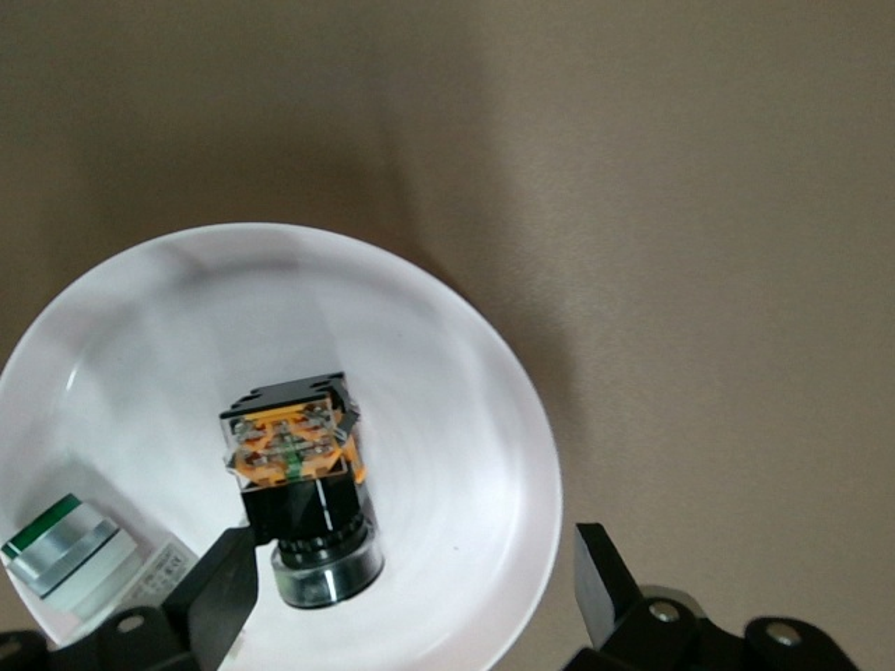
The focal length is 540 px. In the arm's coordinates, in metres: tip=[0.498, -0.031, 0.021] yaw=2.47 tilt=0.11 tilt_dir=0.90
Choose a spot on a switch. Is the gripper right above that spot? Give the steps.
Switch: at (297, 475)
Where the gripper would land: (419, 487)
Gap right in the image ~ -0.035 m
Gap up in the image ~ 0.020 m
Image right, in the arm's axes = (cos(yaw), sin(yaw)) = (cos(2.47), sin(2.47)) = (-0.783, 0.622)
Image up, in the arm's axes = (-sin(yaw), cos(yaw)) = (-0.622, -0.783)
Move = gap right * image right + gap up * image up = -0.035 * (-0.783, 0.622) + 0.020 * (-0.622, -0.783) = (0.015, -0.037) m
Goal = tip + move = (0.498, -0.031) + (0.015, -0.037) = (0.513, -0.068) m
Distance to move = sqrt(0.015**2 + (-0.037)**2) = 0.040 m
Lined up (within 0.02 m)? 0.040 >= 0.02, so no
